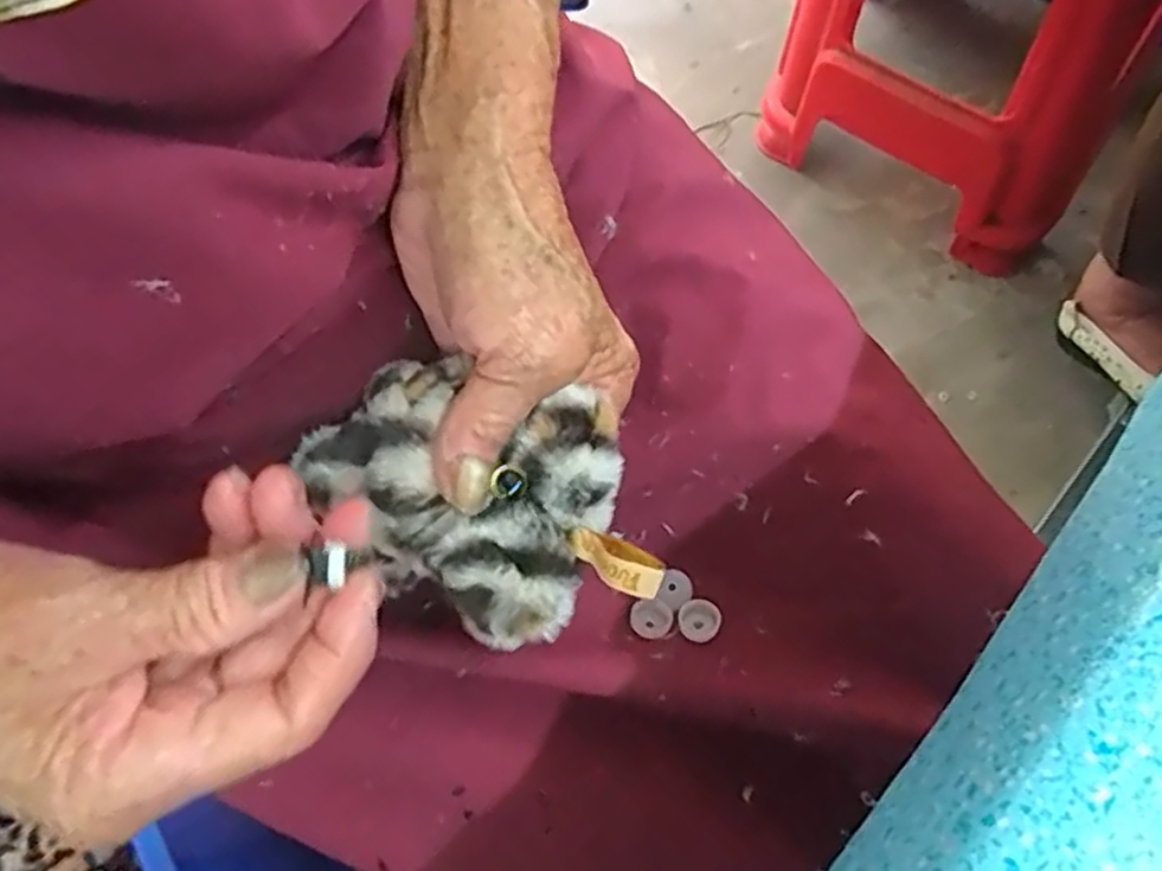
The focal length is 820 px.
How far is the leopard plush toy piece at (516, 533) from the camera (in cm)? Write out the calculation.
Endpoints: (289, 464), (623, 464)
Real span ≈ 10.7 cm
Apparent span = 623 − 289 = 334 px
Depth = focal length × real span ÷ apparent span = 820 × 10.7 ÷ 334 = 26.3 cm
